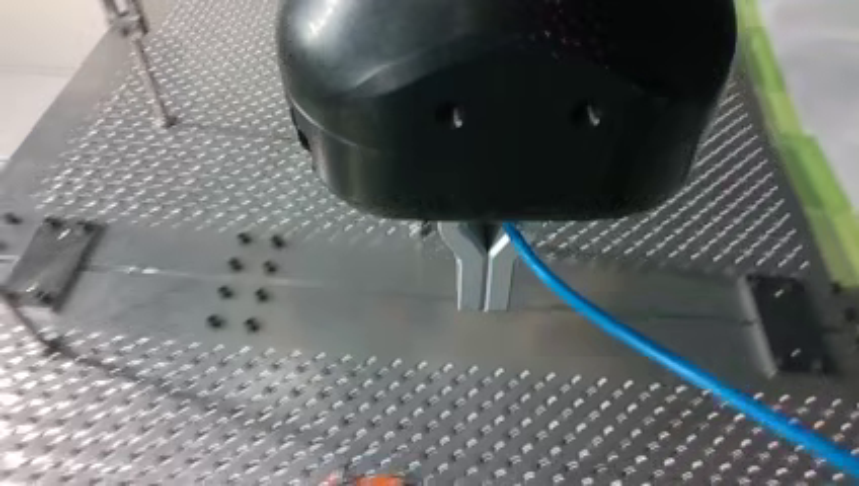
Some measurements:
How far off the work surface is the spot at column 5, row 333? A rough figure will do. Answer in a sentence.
Its height is 0 millimetres.
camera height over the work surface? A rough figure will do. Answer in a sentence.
It's 423 millimetres up.
